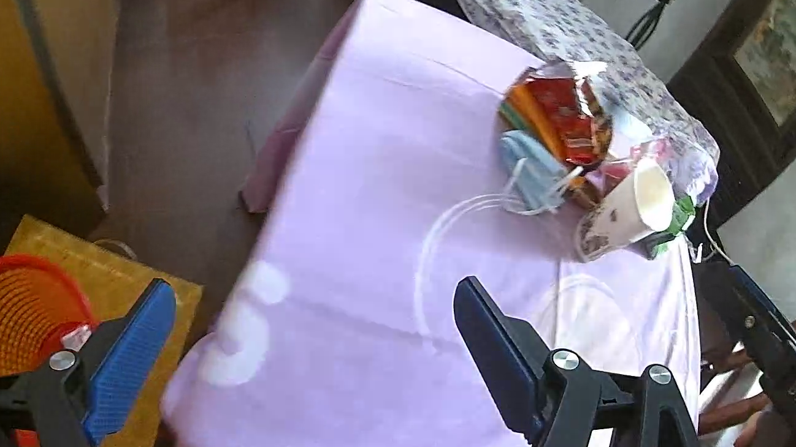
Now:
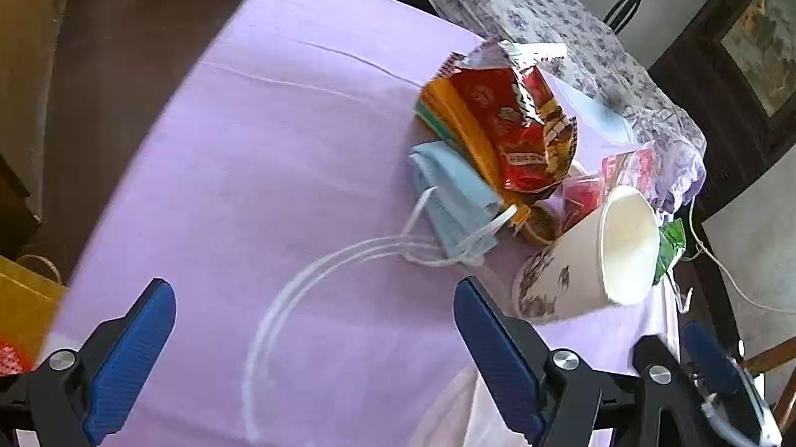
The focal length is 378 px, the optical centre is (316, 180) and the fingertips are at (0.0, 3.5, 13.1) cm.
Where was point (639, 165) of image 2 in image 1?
[657, 149]
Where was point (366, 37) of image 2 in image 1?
[454, 52]
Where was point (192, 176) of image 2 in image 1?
[354, 148]
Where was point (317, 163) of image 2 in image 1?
[438, 142]
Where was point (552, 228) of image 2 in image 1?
[597, 195]
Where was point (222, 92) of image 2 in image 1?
[363, 87]
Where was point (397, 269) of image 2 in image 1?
[501, 216]
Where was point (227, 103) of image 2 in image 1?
[369, 95]
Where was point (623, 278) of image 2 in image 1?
[651, 218]
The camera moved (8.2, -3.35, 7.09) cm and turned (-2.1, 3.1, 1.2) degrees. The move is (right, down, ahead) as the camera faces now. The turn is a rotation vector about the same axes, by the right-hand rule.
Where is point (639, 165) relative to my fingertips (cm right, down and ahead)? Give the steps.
Same point in image 1: (657, 149)
Lens distortion: too large to triangulate
Depth by eye: about 17.8 cm
Right of the camera: about 21.0 cm
Down from the camera: about -1.0 cm
Offset = (right, down, depth) - fingertips = (21.0, -1.0, 17.8) - (0.0, 3.5, 13.1) = (21.0, -4.5, 4.7) cm
Would the fingertips close on that exact spot? no
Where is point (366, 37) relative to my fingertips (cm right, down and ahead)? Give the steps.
Same point in image 1: (454, 52)
Lens distortion: too large to triangulate
Depth by eye: about 30.3 cm
Right of the camera: about 4.2 cm
Down from the camera: about -12.2 cm
Offset = (right, down, depth) - fingertips = (4.2, -12.2, 30.3) - (0.0, 3.5, 13.1) = (4.2, -15.7, 17.2) cm
Would the fingertips close on that exact spot? no
